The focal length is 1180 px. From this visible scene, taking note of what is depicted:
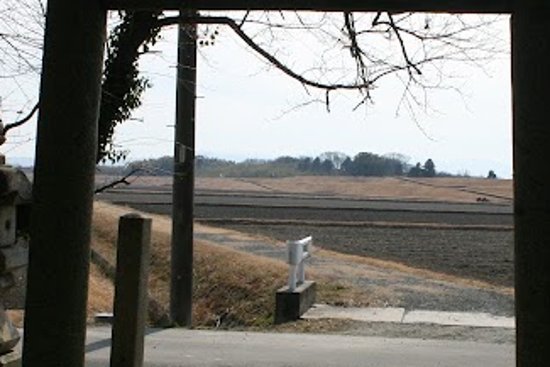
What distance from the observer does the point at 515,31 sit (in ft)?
16.6

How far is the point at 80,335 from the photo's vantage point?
5457mm

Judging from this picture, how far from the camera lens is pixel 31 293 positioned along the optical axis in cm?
537

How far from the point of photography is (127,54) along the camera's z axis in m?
12.3

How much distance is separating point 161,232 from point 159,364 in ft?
59.2

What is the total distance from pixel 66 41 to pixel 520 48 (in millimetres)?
2010

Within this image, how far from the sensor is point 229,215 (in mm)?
46876

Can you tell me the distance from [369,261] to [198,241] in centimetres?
465

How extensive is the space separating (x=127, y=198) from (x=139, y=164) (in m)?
45.3

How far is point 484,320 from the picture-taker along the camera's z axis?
17.0 m

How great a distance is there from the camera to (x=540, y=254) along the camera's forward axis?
498cm

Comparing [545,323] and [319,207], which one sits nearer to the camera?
[545,323]

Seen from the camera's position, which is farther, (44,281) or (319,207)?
(319,207)

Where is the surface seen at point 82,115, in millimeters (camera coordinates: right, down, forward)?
(-870, -305, 5338)

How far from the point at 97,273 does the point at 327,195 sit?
1864 inches

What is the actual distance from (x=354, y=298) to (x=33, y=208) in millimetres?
13970

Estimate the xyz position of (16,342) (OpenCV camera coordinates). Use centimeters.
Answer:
(-167, 103, 760)

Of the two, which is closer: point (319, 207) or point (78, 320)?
point (78, 320)

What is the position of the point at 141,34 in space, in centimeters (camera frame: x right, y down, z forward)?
(-139, -155, 1228)

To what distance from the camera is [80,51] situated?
533 cm

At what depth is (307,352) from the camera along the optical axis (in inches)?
523
